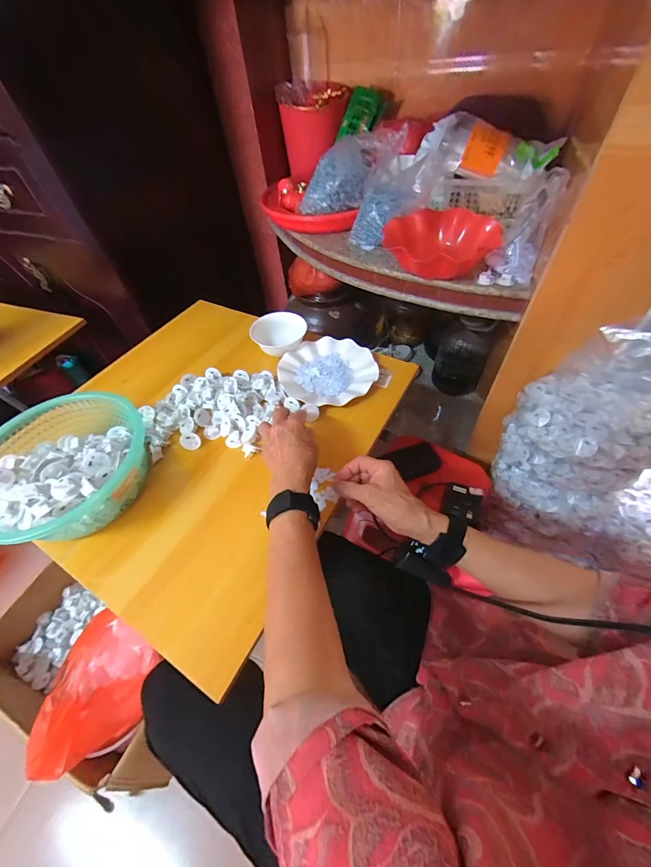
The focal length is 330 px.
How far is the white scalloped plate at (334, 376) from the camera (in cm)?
63.5
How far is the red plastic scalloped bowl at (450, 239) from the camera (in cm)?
67.4
